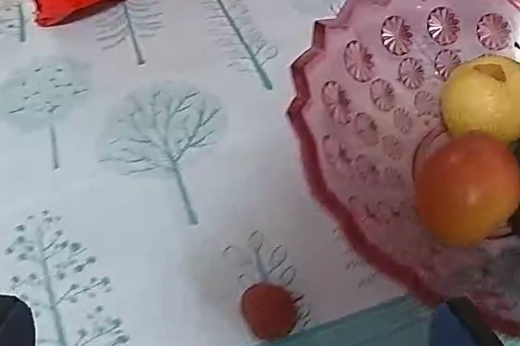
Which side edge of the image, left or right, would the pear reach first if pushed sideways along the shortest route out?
Right
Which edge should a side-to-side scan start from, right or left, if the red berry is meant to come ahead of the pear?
Left
